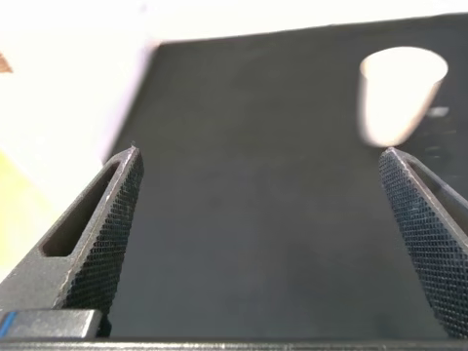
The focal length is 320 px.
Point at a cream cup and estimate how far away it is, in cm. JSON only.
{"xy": [401, 93], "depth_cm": 33.8}
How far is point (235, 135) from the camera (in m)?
0.48
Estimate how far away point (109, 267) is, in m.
0.09
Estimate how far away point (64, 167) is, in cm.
45.9
